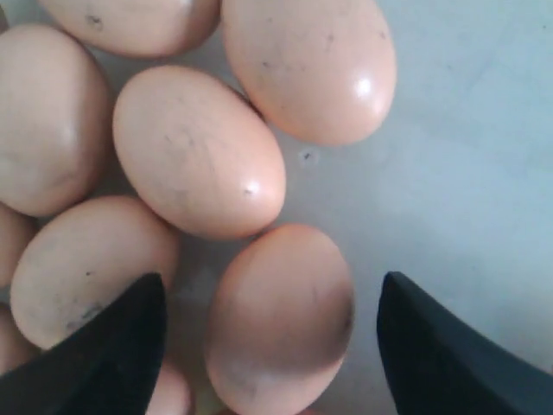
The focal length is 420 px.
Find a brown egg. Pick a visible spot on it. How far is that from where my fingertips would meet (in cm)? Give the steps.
Where the fingertips would meet: at (273, 303), depth: about 12.0 cm
Brown egg: at (280, 320), depth: about 10.8 cm
Ahead = object depth - fingertip depth = 10.8 - 12.0 = -1.2 cm
Right of the fingertips: about 0.2 cm
Down from the fingertips: about 0.1 cm
Total distance = sqrt(ahead^2 + right^2 + down^2) = sqrt((-1.2)^2 + 0.2^2 + 0.1^2) = 1.2 cm
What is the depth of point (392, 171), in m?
0.146
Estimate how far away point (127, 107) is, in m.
0.111
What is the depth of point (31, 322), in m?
0.118
